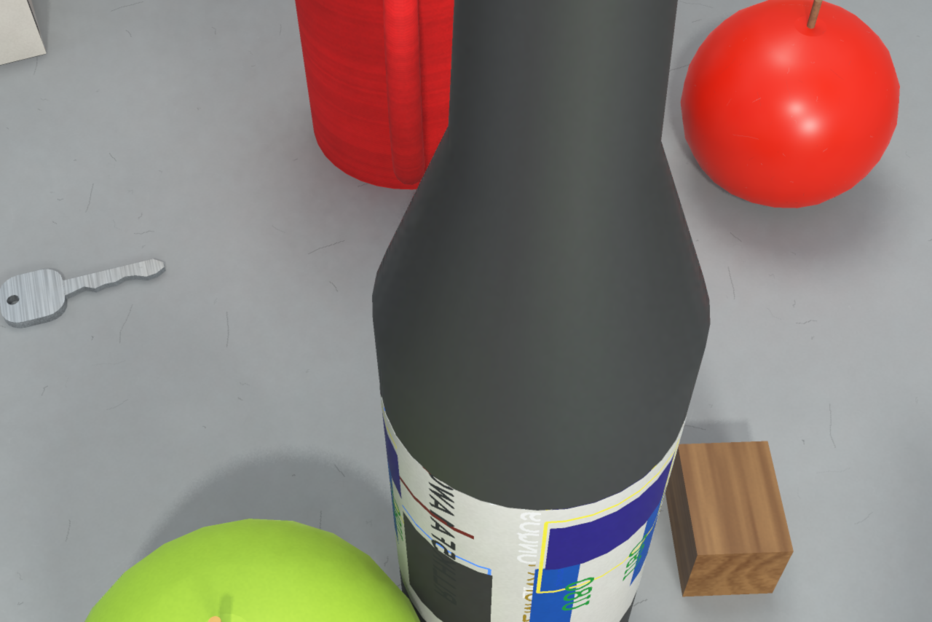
The block at [727, 519] sits 30.2 centimetres from the camera.
The key at [54, 292] sits 37.8 centimetres from the camera.
Point [509, 562] sits 22.2 centimetres from the camera.
The mug at [360, 84] sits 37.5 centimetres from the camera.
Point [239, 289] sits 38.2 centimetres from the camera.
Point [617, 398] sits 18.4 centimetres from the camera.
Point [823, 552] lies at roughly 32.5 centimetres from the camera.
Seen from the camera, point [889, 182] lies at a depth of 41.2 centimetres.
